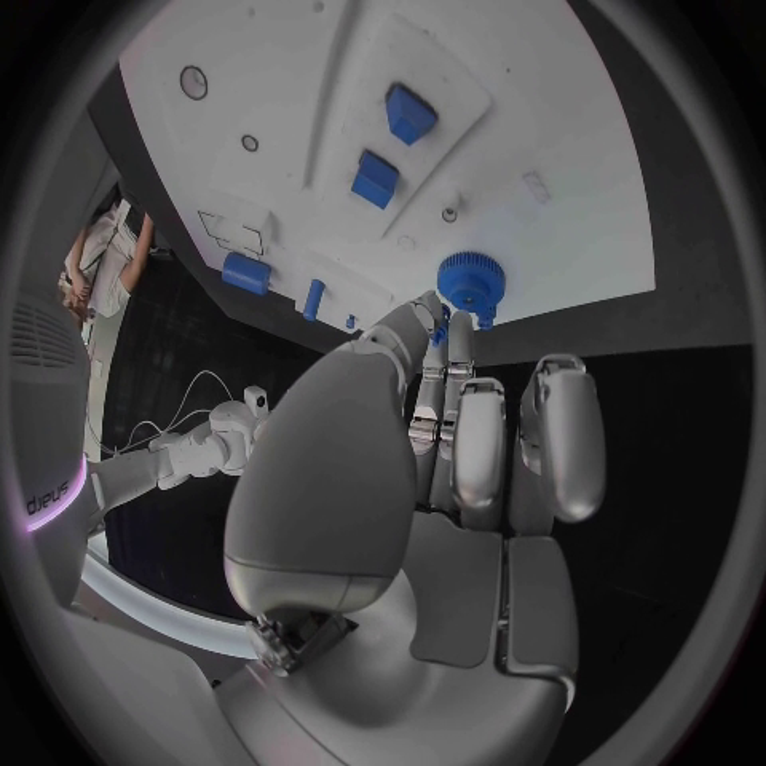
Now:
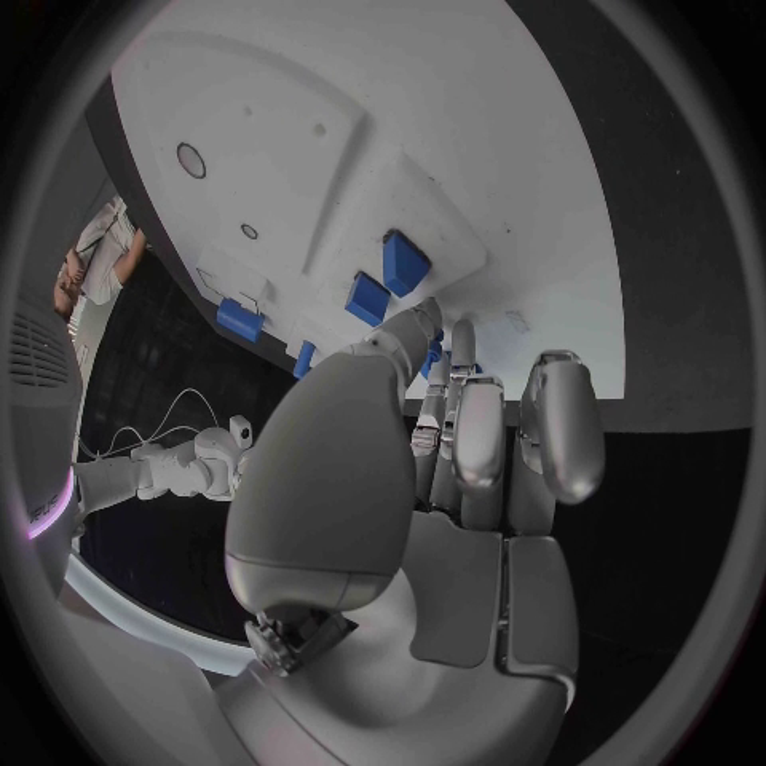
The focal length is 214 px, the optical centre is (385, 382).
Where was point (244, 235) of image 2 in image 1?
[245, 150]
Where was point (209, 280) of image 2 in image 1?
[211, 222]
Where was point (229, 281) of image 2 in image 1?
[231, 221]
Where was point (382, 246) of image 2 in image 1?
[385, 107]
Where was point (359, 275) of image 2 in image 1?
[364, 155]
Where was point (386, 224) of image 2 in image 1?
[387, 78]
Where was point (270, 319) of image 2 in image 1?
[276, 270]
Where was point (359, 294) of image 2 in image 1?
[366, 168]
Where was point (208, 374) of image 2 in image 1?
[223, 365]
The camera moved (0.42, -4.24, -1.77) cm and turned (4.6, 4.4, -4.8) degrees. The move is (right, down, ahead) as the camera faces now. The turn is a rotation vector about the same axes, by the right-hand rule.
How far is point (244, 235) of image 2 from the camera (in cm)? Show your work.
Same point in image 1: (245, 150)
Lens distortion: too large to triangulate
Estimated depth ~ 10.8 cm
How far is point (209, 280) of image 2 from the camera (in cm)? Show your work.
Same point in image 1: (211, 222)
Lens distortion: too large to triangulate
Estimated depth ~ 15.3 cm
